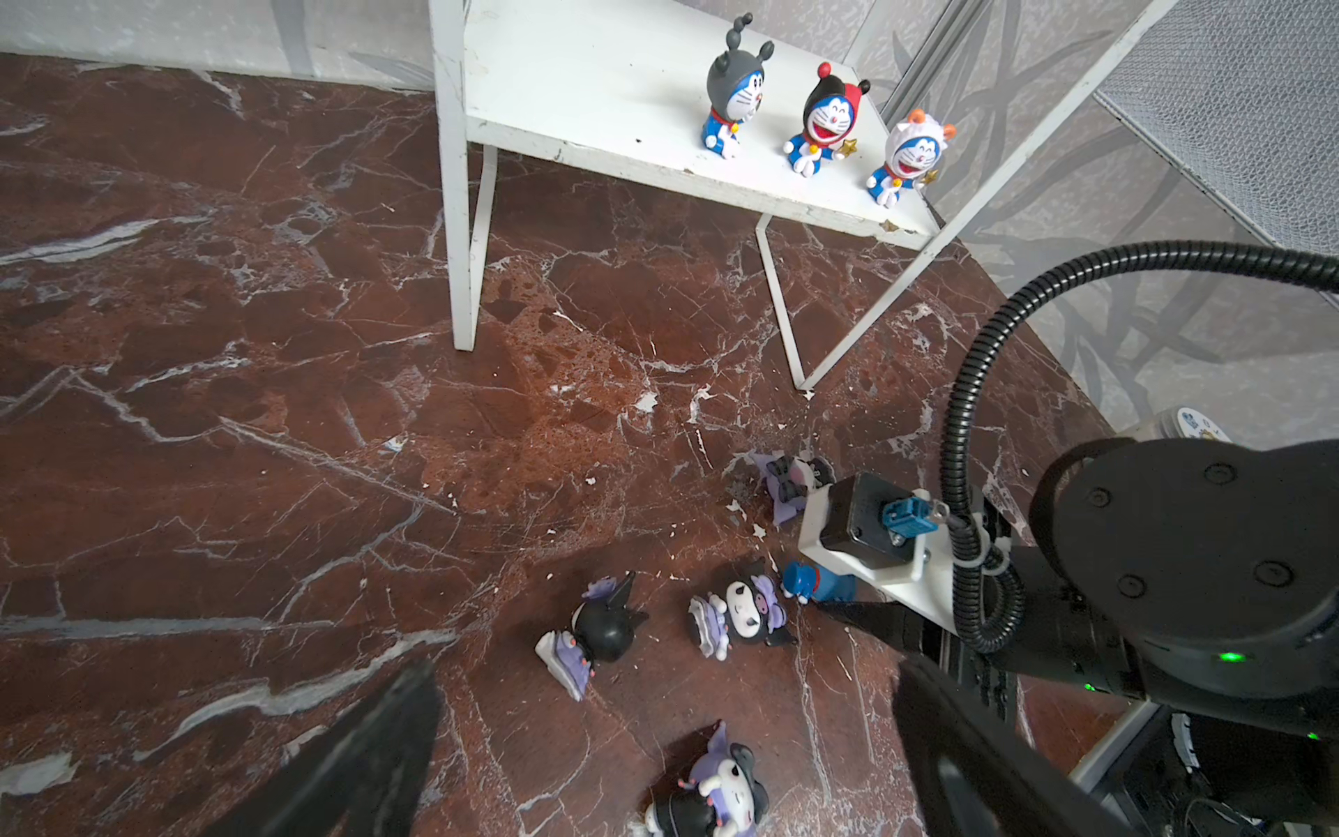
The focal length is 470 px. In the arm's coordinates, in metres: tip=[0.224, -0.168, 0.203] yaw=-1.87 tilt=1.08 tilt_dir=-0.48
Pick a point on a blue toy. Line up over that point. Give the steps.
Blue toy: pixel (806, 582)
Spot straight below the gripper: (548, 728)
Gap right in the image ≈ 0.154 m
Gap up in the image ≈ 0.075 m
Image right, in the arm's axes = (cos(yaw), sin(yaw)) = (cos(-1.87), sin(-1.87)) = (-0.295, -0.956)
Image up, in the arm's axes = (-sin(yaw), cos(yaw)) = (0.956, -0.295)
Move = gap right × image right + gap up × image up = 0.154 × (-0.295, -0.956) + 0.075 × (0.956, -0.295) = (0.026, -0.169) m
Goal = tip + move = (0.224, -0.168) + (0.026, -0.169) = (0.250, -0.337) m
Distance to move = √(0.026² + (-0.169)²) = 0.171 m
Lined up already (within 0.02 m)? 0.171 ≥ 0.02, so no
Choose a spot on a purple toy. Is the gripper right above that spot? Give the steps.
Purple toy: pixel (597, 637)
Spot straight below the gripper: (548, 728)
Gap right in the image ≈ 0.016 m
Gap up in the image ≈ 0.036 m
Image right, in the arm's axes = (cos(yaw), sin(yaw)) = (cos(-1.87), sin(-1.87)) = (-0.295, -0.956)
Image up, in the arm's axes = (-sin(yaw), cos(yaw)) = (0.956, -0.295)
Move = gap right × image right + gap up × image up = 0.016 × (-0.295, -0.956) + 0.036 × (0.956, -0.295) = (0.030, -0.026) m
Goal = tip + move = (0.224, -0.168) + (0.030, -0.026) = (0.254, -0.194) m
Distance to move = √(0.030² + (-0.026)²) = 0.040 m
Lined up (within 0.02 m)? 0.040 ≥ 0.02, so no
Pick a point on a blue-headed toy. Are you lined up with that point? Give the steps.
Blue-headed toy: pixel (736, 74)
Spot straight below the gripper: (548, 728)
Gap right in the image ≈ 0.036 m
Gap up in the image ≈ 0.247 m
Image right, in the arm's axes = (cos(yaw), sin(yaw)) = (cos(-1.87), sin(-1.87)) = (-0.295, -0.956)
Image up, in the arm's axes = (-sin(yaw), cos(yaw)) = (0.956, -0.295)
Move = gap right × image right + gap up × image up = 0.036 × (-0.295, -0.956) + 0.247 × (0.956, -0.295) = (0.226, -0.107) m
Goal = tip + move = (0.224, -0.168) + (0.226, -0.107) = (0.450, -0.275) m
Distance to move = √(0.226² + (-0.107)²) = 0.250 m
Lined up (within 0.02 m)? 0.250 ≥ 0.02, so no
